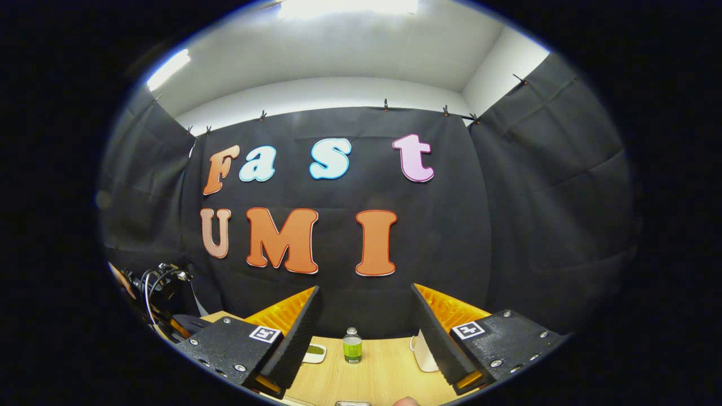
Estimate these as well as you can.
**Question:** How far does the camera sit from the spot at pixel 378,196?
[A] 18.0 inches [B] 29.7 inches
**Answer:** B

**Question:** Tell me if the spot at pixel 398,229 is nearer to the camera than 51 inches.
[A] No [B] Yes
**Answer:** B

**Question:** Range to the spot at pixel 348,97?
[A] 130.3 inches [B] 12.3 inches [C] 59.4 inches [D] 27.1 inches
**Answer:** C

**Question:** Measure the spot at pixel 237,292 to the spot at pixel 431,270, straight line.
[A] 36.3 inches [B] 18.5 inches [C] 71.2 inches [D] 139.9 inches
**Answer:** A

